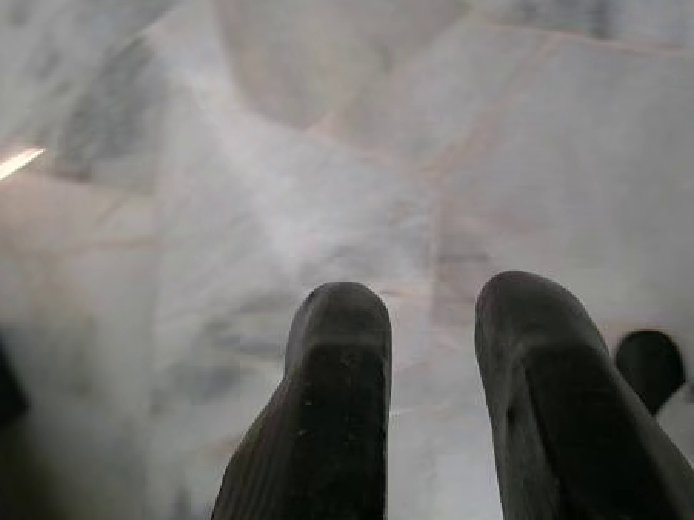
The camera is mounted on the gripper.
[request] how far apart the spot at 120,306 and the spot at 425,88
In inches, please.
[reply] Roughly 18.4 inches in a straight line.
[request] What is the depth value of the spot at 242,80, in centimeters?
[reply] It's about 75.0 centimeters away.
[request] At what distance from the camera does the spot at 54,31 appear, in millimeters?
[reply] 861 millimeters or so.
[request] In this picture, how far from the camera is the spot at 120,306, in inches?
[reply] About 32.4 inches from the camera.
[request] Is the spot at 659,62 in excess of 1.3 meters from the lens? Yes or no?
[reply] No.
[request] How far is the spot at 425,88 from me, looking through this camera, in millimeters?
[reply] That's 679 millimeters.
